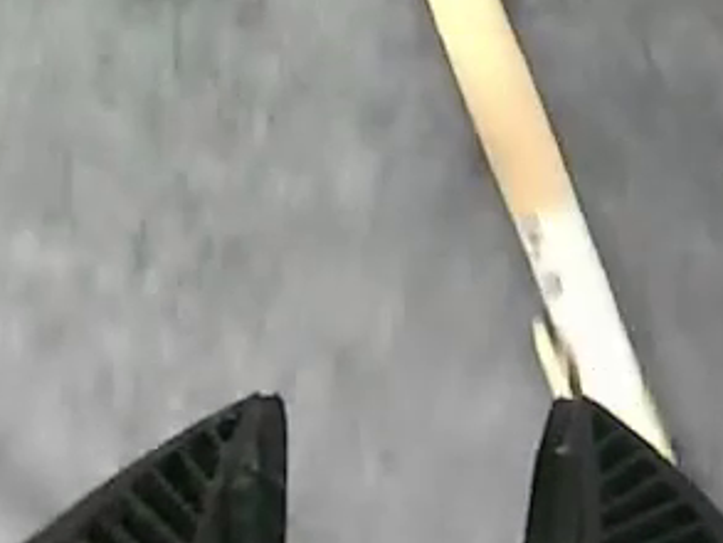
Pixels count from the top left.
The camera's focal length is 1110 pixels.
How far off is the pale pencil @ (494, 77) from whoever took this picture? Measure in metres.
0.185 metres

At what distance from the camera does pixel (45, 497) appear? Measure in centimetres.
19.1 centimetres

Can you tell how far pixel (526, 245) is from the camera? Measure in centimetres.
19.0 centimetres

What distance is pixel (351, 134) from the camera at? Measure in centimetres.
18.8 centimetres

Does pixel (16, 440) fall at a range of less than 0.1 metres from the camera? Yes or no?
no

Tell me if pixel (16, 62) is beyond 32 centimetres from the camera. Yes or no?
no

